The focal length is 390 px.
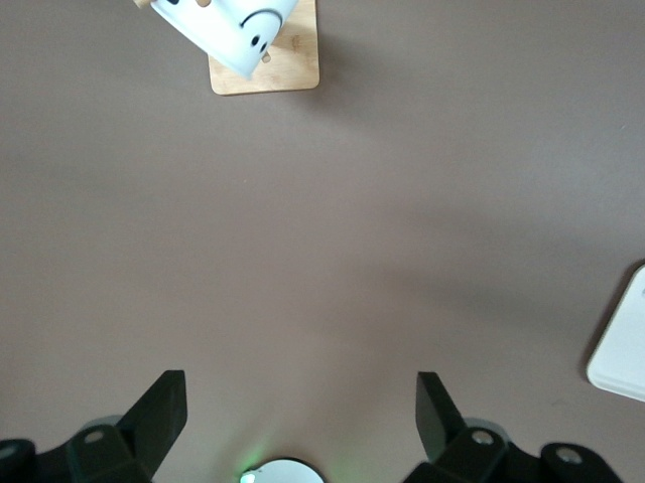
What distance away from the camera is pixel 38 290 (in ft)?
2.308

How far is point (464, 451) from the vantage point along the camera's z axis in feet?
0.326

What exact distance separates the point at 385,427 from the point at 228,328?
32.9 cm

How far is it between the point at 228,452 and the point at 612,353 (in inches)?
27.13

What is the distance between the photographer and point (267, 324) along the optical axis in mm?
669

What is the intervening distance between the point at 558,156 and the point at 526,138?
0.053 m

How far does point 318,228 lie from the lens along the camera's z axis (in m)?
0.618

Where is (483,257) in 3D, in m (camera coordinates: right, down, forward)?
(0.242, 0.017, 0.599)

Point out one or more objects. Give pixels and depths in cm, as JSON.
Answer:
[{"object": "cup", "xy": [228, 30], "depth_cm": 32.6}]

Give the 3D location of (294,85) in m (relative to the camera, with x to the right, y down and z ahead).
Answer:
(-0.045, -0.233, 0.564)

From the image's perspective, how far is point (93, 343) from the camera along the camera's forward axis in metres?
0.718

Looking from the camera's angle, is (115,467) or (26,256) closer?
(115,467)

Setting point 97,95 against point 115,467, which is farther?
point 97,95

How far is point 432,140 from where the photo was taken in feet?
1.861

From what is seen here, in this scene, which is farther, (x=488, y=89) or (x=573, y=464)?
(x=488, y=89)

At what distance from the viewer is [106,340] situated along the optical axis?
2.339 feet

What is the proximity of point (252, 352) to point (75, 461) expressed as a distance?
608mm

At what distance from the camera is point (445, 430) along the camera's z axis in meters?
0.114
